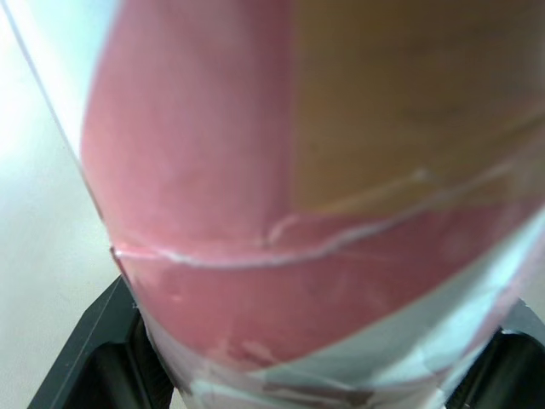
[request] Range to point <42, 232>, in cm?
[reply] 13.9 cm
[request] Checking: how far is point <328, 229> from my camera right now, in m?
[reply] 0.114 m
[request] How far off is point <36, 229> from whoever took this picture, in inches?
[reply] 5.5 in
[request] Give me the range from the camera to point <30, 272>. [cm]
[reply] 13.3 cm
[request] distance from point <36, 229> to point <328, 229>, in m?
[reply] 0.122 m
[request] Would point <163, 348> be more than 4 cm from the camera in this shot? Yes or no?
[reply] Yes
